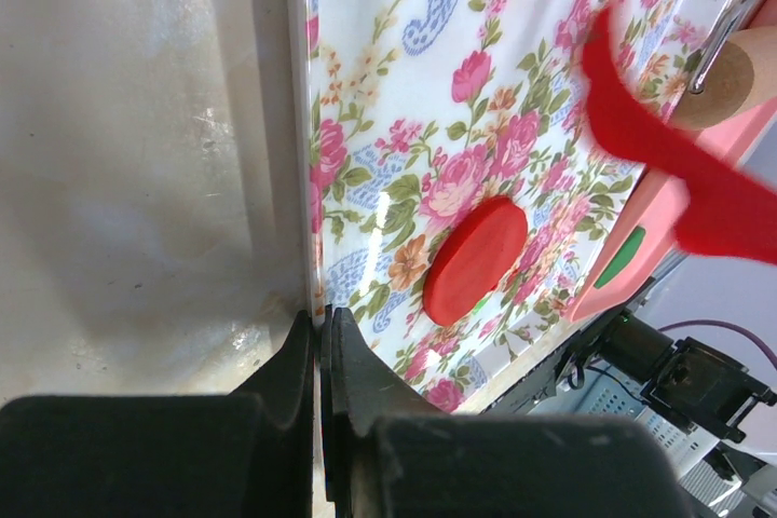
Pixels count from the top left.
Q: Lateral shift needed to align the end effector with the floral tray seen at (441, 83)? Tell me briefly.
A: It's 3.1 cm to the right.
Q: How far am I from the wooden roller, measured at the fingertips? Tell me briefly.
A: 21.2 cm away.
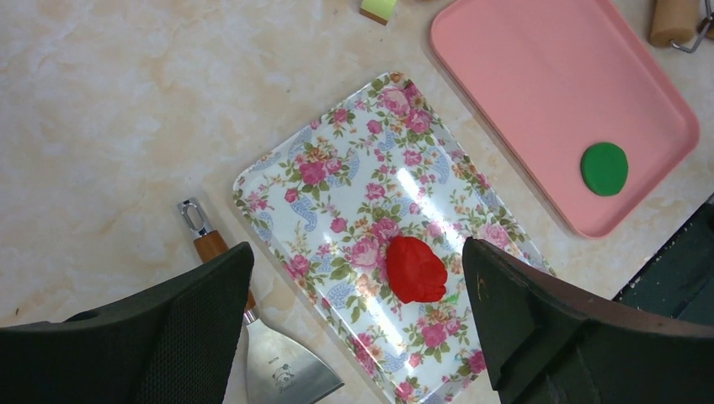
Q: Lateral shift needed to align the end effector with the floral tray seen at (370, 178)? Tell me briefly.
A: It's 0.8 cm to the right.
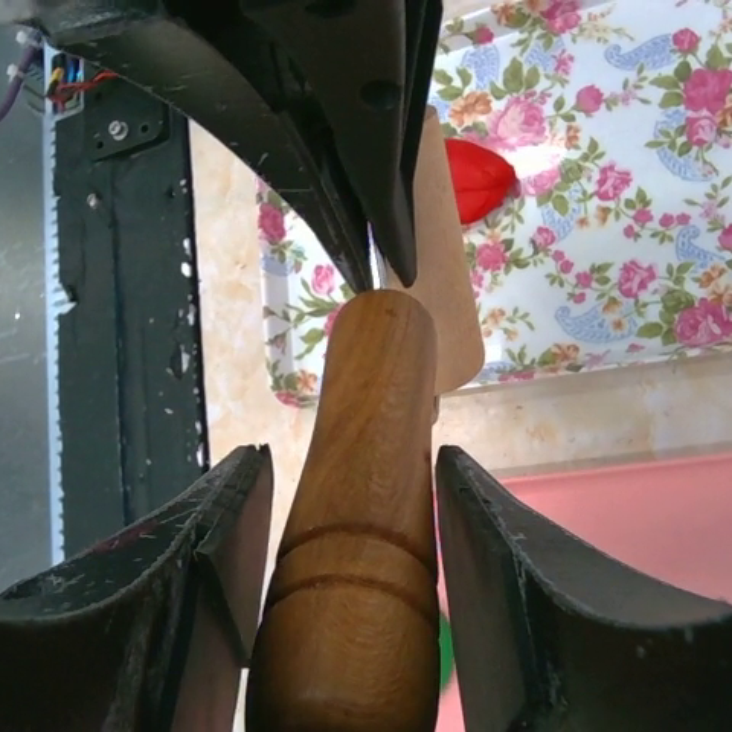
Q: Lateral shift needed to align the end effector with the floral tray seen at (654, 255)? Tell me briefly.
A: It's 15.1 cm to the right.
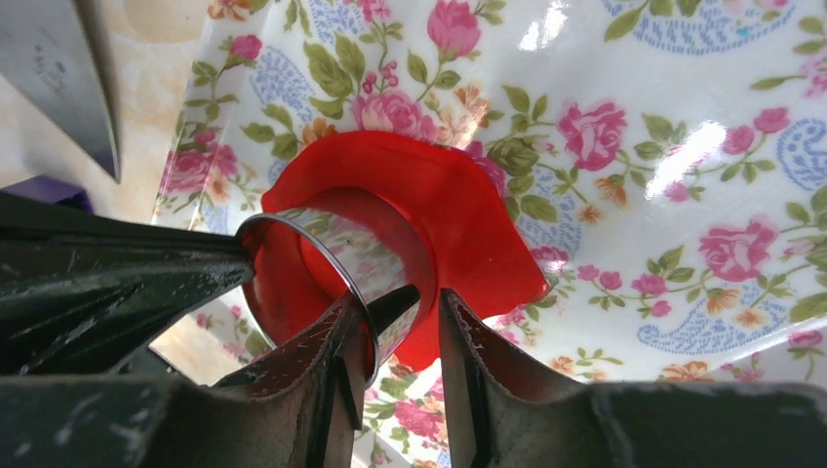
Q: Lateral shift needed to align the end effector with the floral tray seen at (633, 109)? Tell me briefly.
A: It's 6.3 cm to the right.
